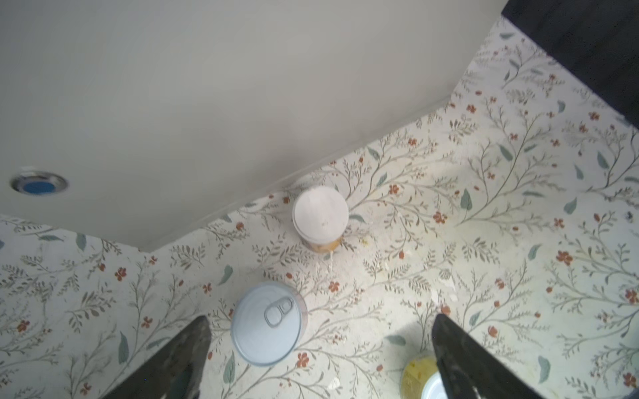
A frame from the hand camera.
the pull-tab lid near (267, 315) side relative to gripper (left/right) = Left
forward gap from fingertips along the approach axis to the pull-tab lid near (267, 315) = 10 cm
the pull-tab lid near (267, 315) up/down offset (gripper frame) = 12 cm down
